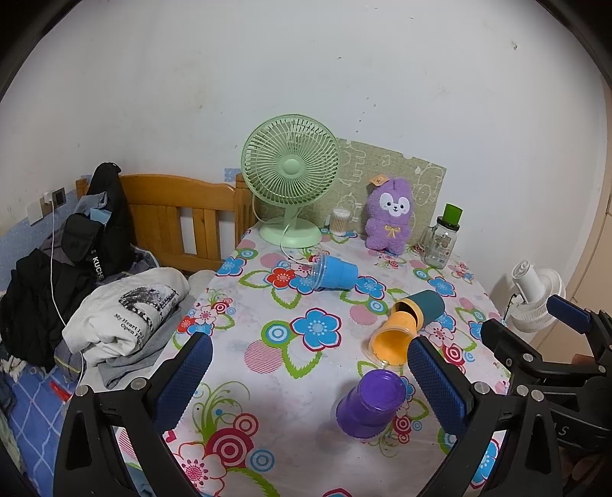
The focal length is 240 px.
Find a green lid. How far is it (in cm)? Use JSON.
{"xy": [451, 216], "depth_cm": 54.8}
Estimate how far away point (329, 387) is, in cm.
28.8
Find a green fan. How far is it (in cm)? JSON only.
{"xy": [292, 156], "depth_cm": 44.3}
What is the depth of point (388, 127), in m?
0.567
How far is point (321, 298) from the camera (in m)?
0.446
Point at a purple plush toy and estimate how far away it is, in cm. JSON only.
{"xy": [389, 202], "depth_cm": 61.2}
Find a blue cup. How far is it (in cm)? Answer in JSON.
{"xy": [330, 271], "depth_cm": 43.5}
